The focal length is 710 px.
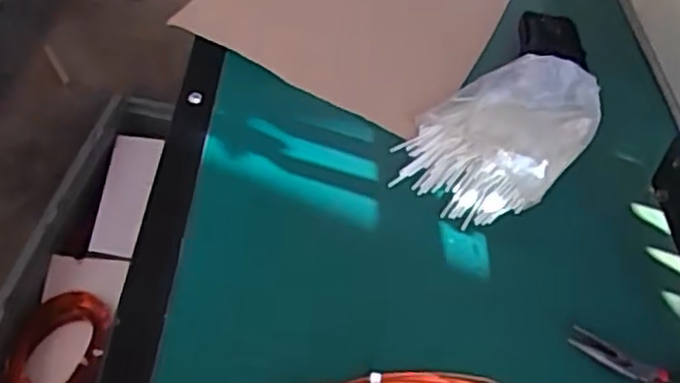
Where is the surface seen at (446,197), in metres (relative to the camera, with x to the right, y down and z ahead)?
(0.077, 0.004, 0.526)

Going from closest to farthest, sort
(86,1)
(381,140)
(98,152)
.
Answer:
1. (381,140)
2. (98,152)
3. (86,1)

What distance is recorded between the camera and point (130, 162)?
1.232 meters

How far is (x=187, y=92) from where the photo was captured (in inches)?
22.25

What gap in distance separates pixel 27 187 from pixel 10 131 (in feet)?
0.473

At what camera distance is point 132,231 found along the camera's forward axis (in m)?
1.148

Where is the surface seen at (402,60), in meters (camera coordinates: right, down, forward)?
(0.083, -0.176, 0.956)

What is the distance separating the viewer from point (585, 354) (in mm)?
449

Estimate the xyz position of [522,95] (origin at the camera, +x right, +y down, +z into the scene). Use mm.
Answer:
(145, -77, 576)

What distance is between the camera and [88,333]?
1.030 m

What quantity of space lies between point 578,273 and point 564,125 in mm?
136

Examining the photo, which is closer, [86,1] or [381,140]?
[381,140]

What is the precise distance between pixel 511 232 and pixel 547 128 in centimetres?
10.5

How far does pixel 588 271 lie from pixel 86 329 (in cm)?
78.0

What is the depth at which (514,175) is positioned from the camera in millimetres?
532

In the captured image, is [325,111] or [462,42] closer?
[325,111]

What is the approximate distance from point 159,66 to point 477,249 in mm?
1575

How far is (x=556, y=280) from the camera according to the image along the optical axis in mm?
480

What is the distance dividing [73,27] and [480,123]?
1.642 meters

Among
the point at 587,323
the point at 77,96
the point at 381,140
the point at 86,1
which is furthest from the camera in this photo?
the point at 86,1

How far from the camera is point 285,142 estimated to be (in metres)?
0.543

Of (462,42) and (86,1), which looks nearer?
(462,42)

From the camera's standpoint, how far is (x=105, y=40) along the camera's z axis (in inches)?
75.24
